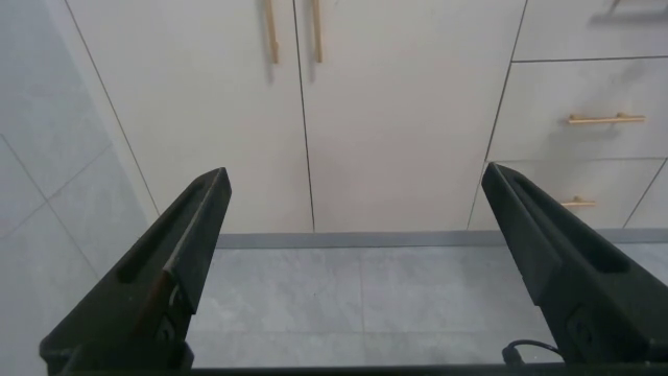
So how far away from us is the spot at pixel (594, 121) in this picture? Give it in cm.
about 74.8 cm
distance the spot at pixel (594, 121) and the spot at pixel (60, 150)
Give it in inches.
about 43.6 in
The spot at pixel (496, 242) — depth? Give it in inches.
about 41.5 in
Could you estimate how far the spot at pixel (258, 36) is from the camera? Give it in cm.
about 64.3 cm
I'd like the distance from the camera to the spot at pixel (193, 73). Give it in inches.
about 27.0 in
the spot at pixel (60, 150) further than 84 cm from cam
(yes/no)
no
